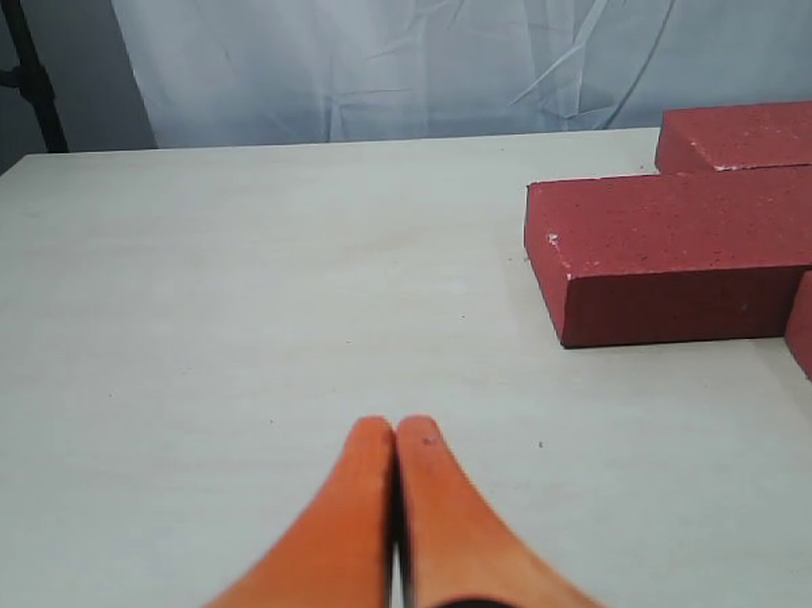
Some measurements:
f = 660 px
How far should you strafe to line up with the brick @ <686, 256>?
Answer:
164 mm right.
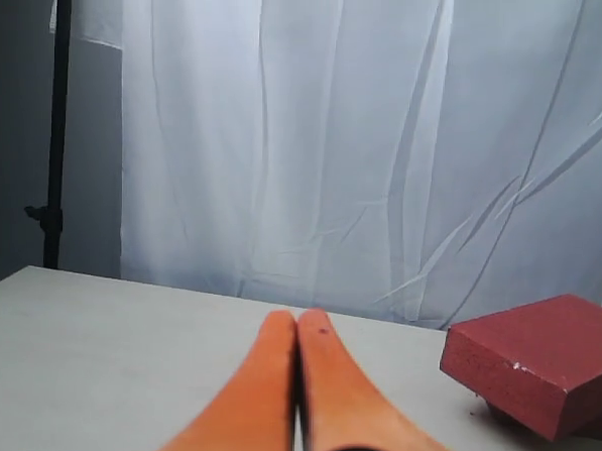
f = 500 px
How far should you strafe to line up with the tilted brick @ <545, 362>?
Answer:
232 mm right.
